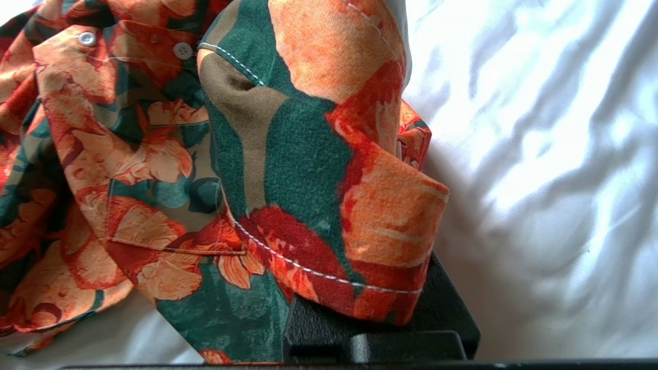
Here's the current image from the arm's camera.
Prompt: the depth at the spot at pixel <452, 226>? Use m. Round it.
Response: 0.21 metres.

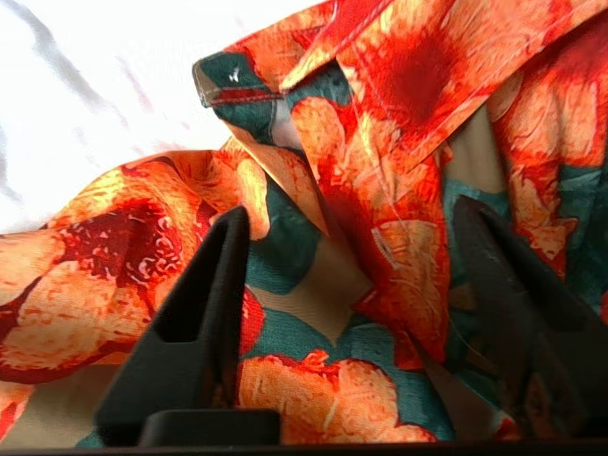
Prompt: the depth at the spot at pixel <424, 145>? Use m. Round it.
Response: 0.16 metres.

